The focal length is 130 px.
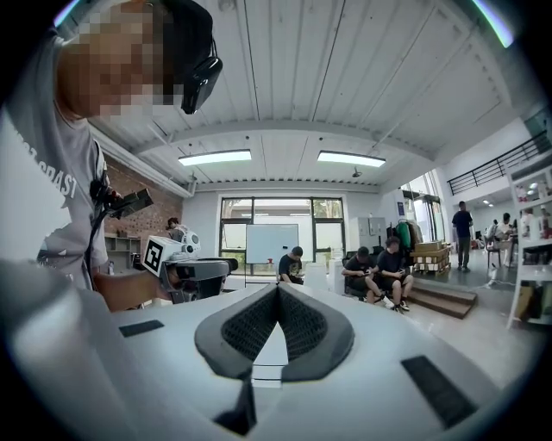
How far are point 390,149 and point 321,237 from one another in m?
2.61

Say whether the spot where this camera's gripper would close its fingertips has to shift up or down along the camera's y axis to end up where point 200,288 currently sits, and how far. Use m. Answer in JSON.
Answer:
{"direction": "down", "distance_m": 0.093}

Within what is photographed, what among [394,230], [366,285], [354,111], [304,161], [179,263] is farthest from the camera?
[394,230]

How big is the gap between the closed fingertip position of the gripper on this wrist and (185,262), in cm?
19.2

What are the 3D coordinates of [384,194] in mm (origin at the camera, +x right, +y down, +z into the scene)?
(3176, -739, 3204)

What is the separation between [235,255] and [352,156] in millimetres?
3460

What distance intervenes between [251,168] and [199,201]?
183.5cm

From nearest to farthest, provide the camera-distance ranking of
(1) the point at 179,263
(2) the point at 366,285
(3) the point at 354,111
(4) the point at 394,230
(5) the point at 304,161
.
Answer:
1. (1) the point at 179,263
2. (3) the point at 354,111
3. (2) the point at 366,285
4. (5) the point at 304,161
5. (4) the point at 394,230

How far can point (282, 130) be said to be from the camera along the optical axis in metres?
1.49

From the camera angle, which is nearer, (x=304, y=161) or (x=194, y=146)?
(x=194, y=146)

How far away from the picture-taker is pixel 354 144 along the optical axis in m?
1.87

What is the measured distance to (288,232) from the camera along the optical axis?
2.92 meters

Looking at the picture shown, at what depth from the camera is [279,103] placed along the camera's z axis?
1275 mm

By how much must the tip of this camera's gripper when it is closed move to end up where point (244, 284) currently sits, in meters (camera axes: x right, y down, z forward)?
(-0.804, 1.594, 2.925)

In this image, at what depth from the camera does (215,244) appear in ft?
10.52

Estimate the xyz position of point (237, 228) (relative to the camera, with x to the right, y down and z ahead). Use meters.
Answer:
(-1.092, 0.267, 3.550)

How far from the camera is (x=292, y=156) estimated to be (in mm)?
2334

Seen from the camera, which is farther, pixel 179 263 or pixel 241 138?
pixel 241 138

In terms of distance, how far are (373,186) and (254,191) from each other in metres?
3.56

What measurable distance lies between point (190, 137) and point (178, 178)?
2.00 m

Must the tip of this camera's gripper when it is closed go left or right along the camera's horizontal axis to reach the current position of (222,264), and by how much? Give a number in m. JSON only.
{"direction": "left", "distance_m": 0.088}

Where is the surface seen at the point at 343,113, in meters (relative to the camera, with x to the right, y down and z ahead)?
(0.871, -1.384, 1.319)

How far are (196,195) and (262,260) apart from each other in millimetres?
2639

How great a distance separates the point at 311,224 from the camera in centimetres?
355.0

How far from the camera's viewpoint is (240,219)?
3.55 m

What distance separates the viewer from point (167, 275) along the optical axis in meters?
0.19

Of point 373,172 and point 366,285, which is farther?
point 373,172
